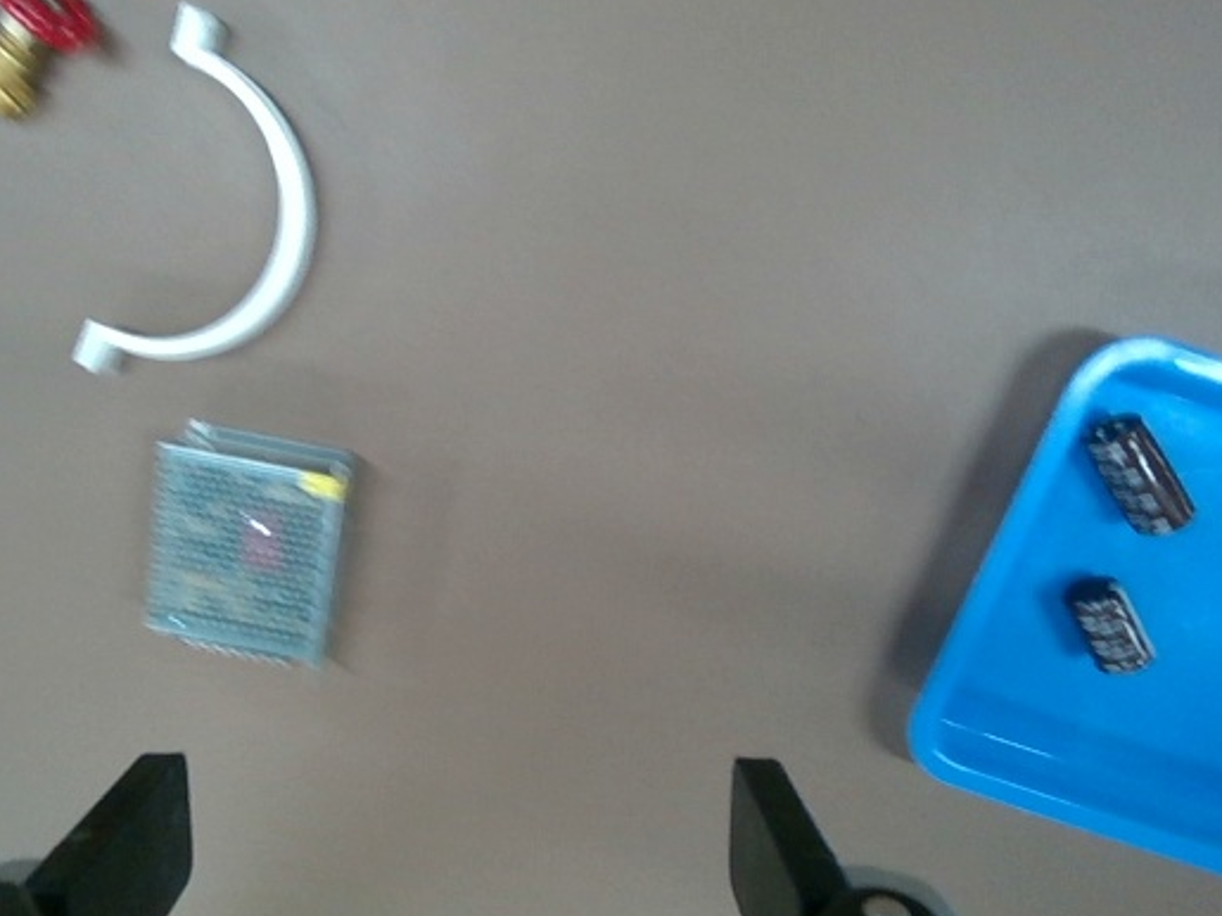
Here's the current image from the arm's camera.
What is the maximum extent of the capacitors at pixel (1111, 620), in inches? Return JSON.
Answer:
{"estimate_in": 2.2}
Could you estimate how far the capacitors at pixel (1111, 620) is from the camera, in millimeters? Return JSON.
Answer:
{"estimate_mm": 490}
